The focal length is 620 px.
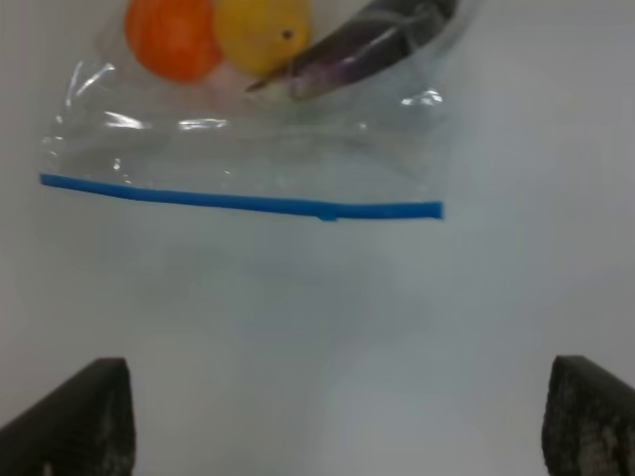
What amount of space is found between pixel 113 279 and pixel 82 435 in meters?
0.433

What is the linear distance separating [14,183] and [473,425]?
0.442 metres

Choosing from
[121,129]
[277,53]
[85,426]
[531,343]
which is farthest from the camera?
[121,129]

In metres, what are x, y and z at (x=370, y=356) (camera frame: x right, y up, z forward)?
(0.036, -0.081, 0.422)

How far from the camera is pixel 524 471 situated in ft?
1.218

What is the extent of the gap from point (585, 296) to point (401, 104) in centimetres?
18.3

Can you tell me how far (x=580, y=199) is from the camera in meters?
0.400

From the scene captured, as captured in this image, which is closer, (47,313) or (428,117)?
(428,117)

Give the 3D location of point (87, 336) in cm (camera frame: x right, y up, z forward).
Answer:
(-18.6, -8.0, 50.9)

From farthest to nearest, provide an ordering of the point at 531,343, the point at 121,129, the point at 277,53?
1. the point at 121,129
2. the point at 277,53
3. the point at 531,343

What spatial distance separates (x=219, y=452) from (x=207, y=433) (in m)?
0.017

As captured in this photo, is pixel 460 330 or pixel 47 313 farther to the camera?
pixel 47 313

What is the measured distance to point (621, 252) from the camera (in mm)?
383

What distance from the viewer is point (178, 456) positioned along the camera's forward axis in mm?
457

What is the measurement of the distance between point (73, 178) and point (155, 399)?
20.3 cm

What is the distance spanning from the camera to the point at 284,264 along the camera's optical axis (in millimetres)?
462

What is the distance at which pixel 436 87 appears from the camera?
45.3 centimetres

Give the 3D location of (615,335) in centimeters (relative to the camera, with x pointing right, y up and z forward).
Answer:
(17.7, -5.8, 37.2)

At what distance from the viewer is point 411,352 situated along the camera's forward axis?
16.25 inches

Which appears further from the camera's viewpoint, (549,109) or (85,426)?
(549,109)

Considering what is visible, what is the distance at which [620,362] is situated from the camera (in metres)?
0.368

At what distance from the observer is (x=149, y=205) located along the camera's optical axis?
0.515 meters

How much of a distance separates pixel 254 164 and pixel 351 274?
0.123 m
